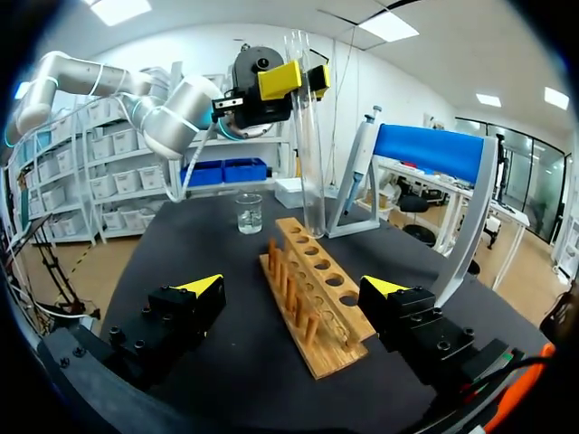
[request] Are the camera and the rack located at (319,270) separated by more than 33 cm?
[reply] no
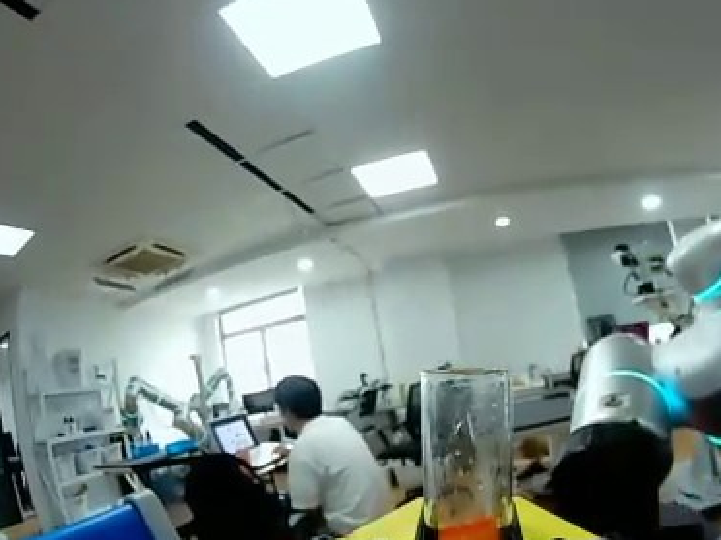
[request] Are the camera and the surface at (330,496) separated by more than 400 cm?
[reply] no
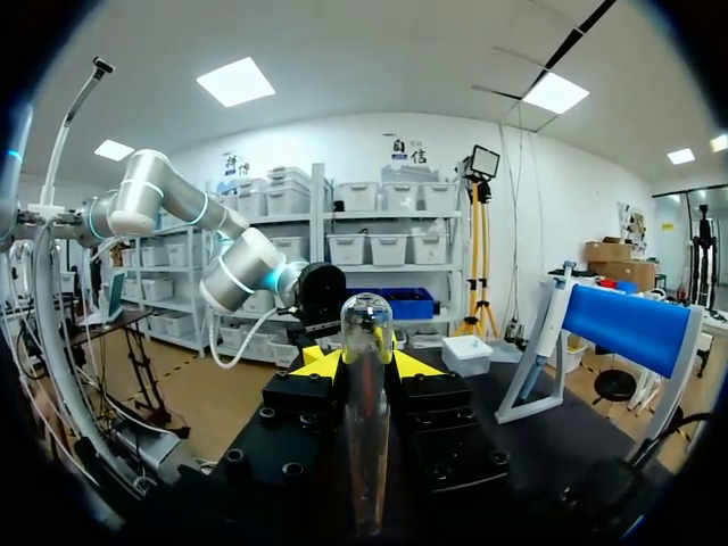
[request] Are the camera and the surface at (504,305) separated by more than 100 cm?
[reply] yes
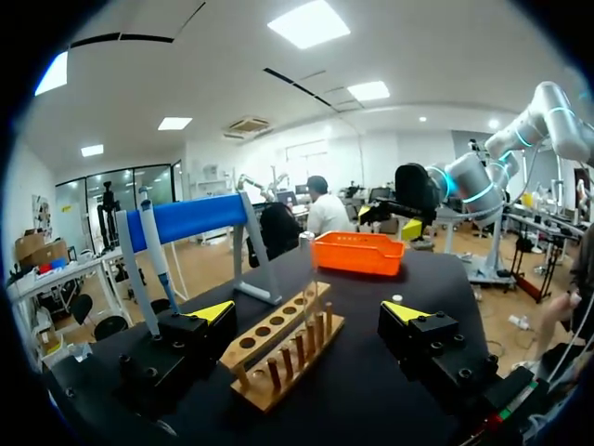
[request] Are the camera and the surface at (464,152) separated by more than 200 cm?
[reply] yes
